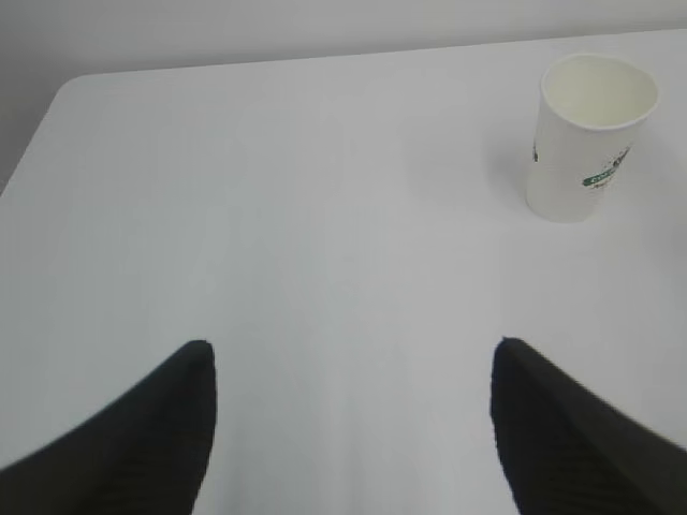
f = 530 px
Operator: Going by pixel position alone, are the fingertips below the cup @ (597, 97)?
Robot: Yes
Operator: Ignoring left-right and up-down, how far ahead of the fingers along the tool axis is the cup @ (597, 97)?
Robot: 34.2 cm
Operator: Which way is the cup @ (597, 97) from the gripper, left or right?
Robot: Right
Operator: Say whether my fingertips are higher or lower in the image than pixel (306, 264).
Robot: Lower
